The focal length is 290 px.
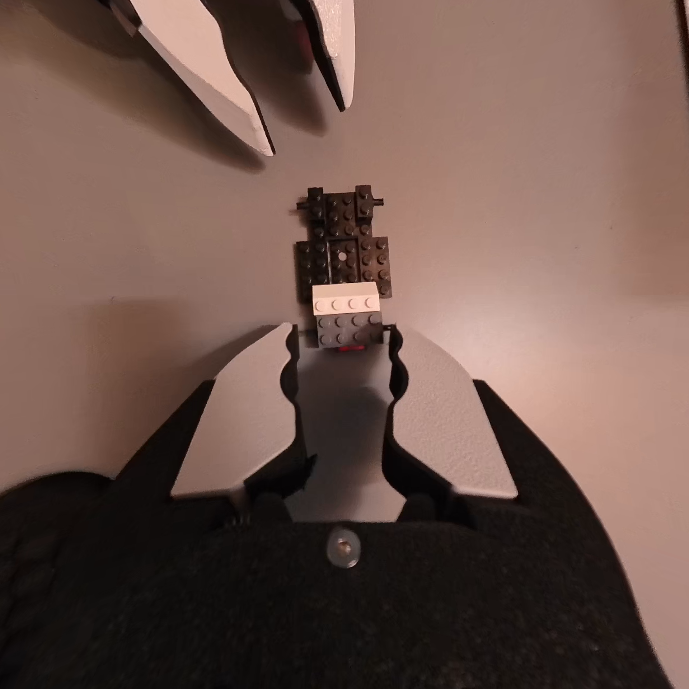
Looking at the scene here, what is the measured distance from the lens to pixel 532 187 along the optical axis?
6.33 inches

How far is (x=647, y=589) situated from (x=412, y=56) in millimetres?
327

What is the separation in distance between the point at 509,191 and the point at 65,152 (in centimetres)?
23.5

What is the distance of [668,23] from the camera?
0.164 m

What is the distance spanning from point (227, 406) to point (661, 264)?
9.38 inches

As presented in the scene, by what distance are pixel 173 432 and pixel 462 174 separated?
18.0 centimetres

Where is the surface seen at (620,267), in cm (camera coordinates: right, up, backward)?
(15.6, 4.4, -16.4)

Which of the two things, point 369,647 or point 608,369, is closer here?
point 369,647

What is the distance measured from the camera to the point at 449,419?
7.9 centimetres

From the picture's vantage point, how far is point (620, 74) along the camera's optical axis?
16.3 centimetres

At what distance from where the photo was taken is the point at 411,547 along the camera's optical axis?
0.162 ft

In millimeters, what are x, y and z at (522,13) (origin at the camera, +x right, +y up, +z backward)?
(99, 183, -160)

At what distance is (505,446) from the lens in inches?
2.81

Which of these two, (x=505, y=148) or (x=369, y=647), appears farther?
(x=505, y=148)

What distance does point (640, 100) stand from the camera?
0.537 feet

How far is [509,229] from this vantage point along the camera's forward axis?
0.526 feet

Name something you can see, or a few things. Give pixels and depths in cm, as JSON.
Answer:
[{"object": "black studded chassis", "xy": [342, 238], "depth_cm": 15.2}]
